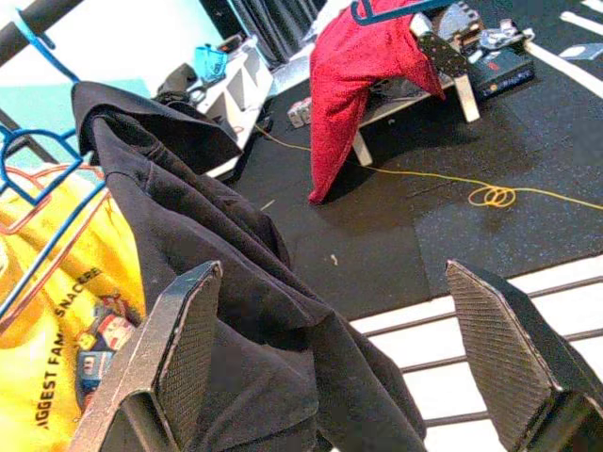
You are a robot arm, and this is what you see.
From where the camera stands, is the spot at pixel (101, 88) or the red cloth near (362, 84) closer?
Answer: the spot at pixel (101, 88)
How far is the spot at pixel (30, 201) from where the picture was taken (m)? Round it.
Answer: ~0.30 m
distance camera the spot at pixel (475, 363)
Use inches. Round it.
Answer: ~4 in
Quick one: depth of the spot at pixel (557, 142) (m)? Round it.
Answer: ~1.19 m
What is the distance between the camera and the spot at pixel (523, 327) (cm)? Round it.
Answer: ~8 cm
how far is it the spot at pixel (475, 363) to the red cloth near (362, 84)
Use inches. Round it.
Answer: ~51 in
